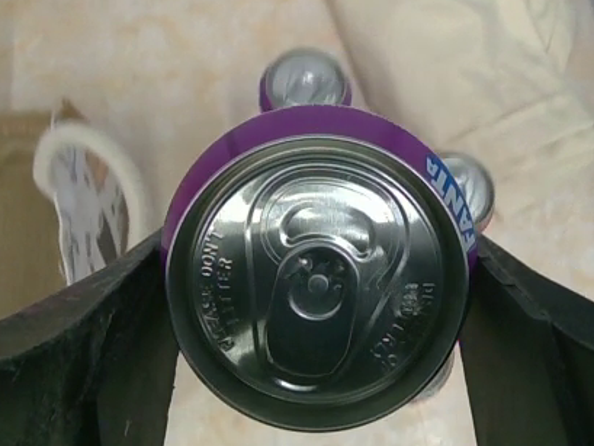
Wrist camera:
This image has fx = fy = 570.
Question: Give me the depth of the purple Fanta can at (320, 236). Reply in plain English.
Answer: The depth is 105 millimetres.

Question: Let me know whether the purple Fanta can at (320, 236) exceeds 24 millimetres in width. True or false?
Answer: true

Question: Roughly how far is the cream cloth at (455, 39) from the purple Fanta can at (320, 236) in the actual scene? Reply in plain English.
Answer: 406 millimetres or so.

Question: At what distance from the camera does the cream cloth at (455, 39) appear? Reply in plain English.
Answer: 481 millimetres or so.

